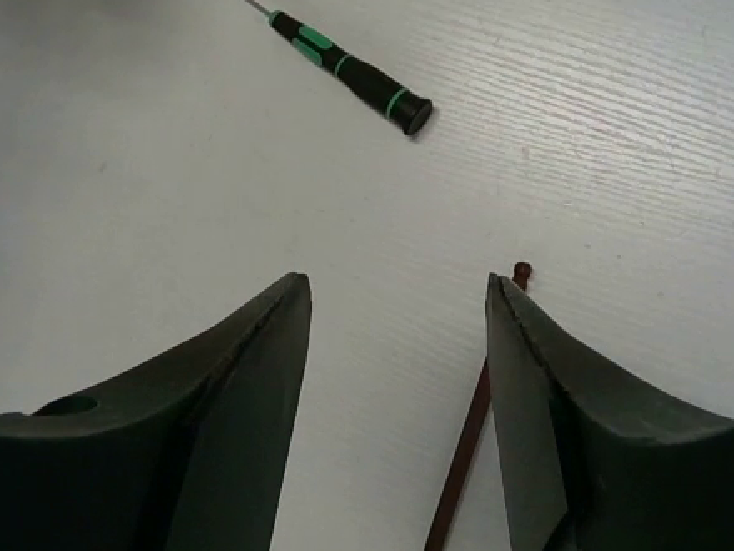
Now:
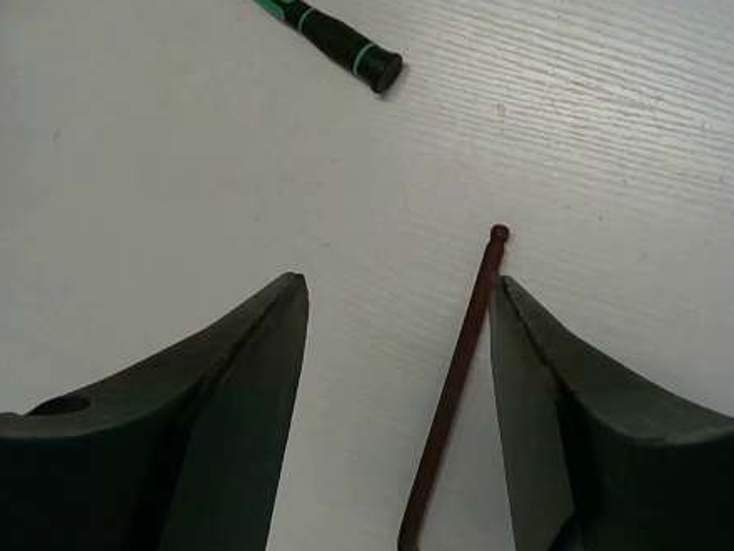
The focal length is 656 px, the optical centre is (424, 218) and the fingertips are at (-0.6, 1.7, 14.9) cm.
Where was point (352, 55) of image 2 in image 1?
[386, 100]
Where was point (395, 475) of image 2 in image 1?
[420, 500]
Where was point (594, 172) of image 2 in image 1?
[613, 214]
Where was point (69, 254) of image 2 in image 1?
[110, 282]
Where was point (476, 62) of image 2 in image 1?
[502, 108]
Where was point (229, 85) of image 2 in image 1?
[267, 125]
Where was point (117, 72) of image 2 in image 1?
[161, 110]
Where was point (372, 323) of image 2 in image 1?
[400, 352]
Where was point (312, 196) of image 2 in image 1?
[344, 231]
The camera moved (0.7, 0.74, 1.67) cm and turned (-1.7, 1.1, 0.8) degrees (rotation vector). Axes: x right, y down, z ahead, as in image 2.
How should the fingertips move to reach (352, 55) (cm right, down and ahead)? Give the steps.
In image 1: (386, 100)
Lens distortion: small
Without the rotation = (386, 100) rotated by (1.7, -1.1, -0.8) degrees = (371, 80)
Shift in y = 80 − 55 = 25 px
Pixels from centre = 80 − 218 = -138 px
Depth = (focal length × move down − pixels from centre × move ahead) ÷ shift = (656 × 0.74 − (-138) × 1.67) ÷ 25 = (485.44 − (-230.46)) ÷ 25 = 715.9 ÷ 25 = 28.6 cm
Right of the camera = (x − centre x) × depth ÷ focal length = (352 − 424) × 28.6 ÷ 656 = -3.1 cm
Down from the camera = (y − centre y) × depth ÷ focal length = (55 − 218) × 28.6 ÷ 656 = -7.1 cm
From the fingertips = (right, down, depth) − fingertips = (-3.1, -7.1, 28.6) − (-0.6, 1.7, 14.9) = (-2.5, -8.8, 13.7) cm
Between the fingers? no
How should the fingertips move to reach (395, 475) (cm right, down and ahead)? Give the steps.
In image 1: (420, 500)
Lens distortion: small
Without the rotation = (420, 500) rotated by (1.7, -1.1, -0.8) degrees = (411, 477)
Shift in x = 411 − 395 = 16 px
Pixels from centre = 411 − 424 = -13 px
Depth = (focal length × move right − pixels from centre × move ahead) ÷ shift = (656 × 0.7 − (-13) × 1.67) ÷ 16 = (459.2 − (-21.71)) ÷ 16 = 480.91 ÷ 16 = 30.1 cm
Right of the camera = (x − centre x) × depth ÷ focal length = (395 − 424) × 30.1 ÷ 656 = -1.3 cm
Down from the camera = (y − centre y) × depth ÷ focal length = (475 − 218) × 30.1 ÷ 656 = 11.8 cm
From the fingertips = (right, down, depth) − fingertips = (-1.3, 11.8, 30.1) − (-0.6, 1.7, 14.9) = (-0.7, 10.1, 15.2) cm
Between the fingers? no
